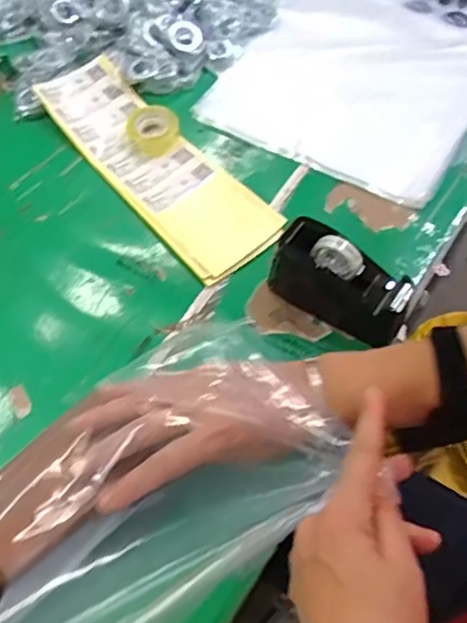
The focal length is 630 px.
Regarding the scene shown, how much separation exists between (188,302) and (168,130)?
0.192 m

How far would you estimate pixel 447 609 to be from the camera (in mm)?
452

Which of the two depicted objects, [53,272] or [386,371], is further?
[53,272]

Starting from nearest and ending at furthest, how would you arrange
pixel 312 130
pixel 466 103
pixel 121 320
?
pixel 121 320 < pixel 466 103 < pixel 312 130

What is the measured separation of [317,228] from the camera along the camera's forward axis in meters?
0.499

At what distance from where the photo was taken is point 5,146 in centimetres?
62.4

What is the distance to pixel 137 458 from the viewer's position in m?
0.407

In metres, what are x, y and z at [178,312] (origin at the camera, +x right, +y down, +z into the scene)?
(-0.047, 0.001, 0.534)

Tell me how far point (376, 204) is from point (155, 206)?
207 millimetres

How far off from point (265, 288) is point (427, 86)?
0.299 m

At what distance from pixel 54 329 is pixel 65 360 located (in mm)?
31

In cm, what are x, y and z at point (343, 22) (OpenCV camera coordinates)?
(12.0, -31.5, 68.5)

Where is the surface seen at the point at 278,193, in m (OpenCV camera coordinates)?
(0.043, -0.112, 0.593)

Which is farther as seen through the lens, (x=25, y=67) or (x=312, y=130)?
(x=312, y=130)

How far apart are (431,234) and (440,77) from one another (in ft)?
0.657

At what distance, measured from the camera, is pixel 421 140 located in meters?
0.678

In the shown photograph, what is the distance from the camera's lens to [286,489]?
41.7cm

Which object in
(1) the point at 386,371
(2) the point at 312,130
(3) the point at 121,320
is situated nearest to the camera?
(1) the point at 386,371

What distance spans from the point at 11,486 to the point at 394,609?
0.252m

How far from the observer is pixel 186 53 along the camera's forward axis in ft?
2.164

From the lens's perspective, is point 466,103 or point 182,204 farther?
point 466,103

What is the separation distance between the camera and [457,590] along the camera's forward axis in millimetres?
465

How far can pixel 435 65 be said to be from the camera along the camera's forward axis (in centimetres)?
65.8
